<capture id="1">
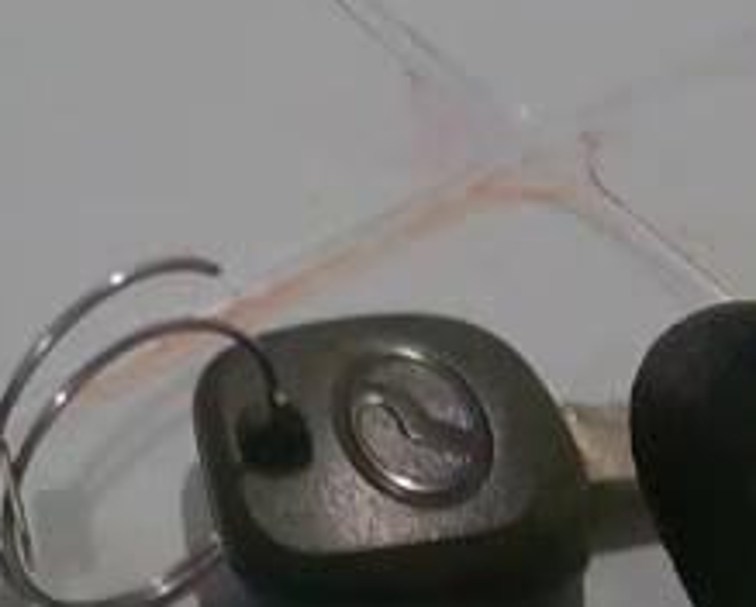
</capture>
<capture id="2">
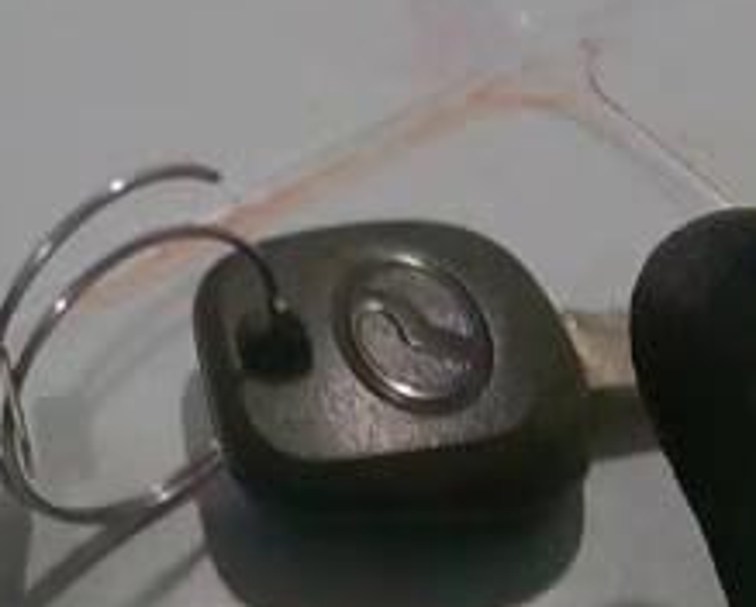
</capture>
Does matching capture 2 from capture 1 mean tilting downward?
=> Yes.
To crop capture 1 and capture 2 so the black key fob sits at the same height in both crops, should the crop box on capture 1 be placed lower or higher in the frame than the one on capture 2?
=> Lower.
